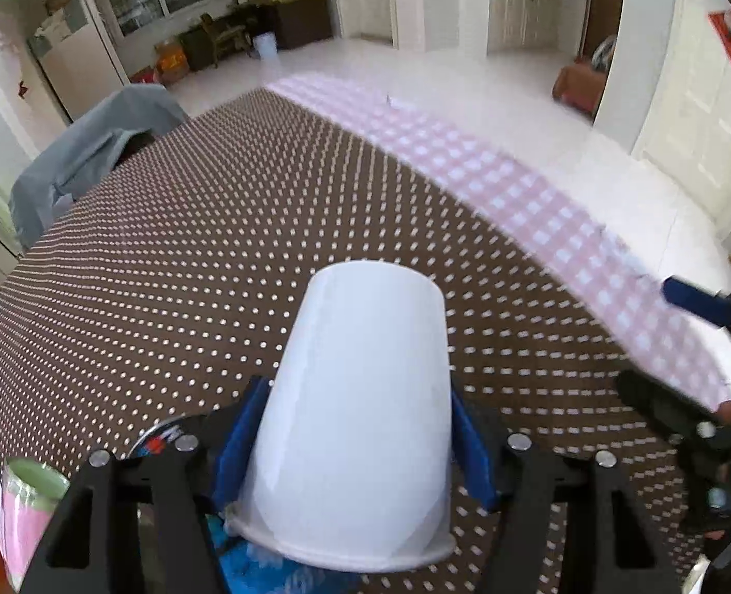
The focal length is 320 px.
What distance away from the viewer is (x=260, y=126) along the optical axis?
1.072 feet

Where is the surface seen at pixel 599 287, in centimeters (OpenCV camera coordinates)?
(17.2, -0.7, 18.7)

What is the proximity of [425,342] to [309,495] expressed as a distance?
0.055m

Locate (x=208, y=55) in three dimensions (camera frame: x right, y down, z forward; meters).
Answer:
(-1.904, -3.028, 2.743)

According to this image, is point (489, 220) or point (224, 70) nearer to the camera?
point (489, 220)

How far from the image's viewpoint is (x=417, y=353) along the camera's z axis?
0.296 feet

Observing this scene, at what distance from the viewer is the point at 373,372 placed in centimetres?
8.3

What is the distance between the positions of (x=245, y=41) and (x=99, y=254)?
420.9cm

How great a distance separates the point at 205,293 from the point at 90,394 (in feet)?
0.435

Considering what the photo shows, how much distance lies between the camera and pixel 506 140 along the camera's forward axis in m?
1.498

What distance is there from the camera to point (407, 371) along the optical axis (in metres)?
0.084

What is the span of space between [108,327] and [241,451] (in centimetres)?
21.9

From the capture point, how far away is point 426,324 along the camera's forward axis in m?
0.099

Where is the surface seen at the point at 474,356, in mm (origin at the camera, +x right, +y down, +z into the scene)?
(62, 34, 172)

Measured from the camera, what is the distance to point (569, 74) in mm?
1663

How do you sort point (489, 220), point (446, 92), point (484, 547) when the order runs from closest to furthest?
point (484, 547), point (489, 220), point (446, 92)

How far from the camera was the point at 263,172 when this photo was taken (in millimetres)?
274

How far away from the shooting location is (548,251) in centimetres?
20.5

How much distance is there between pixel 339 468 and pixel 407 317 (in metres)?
0.049

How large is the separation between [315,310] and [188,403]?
130mm

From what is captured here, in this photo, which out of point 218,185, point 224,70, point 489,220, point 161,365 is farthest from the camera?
point 224,70

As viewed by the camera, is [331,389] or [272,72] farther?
[272,72]
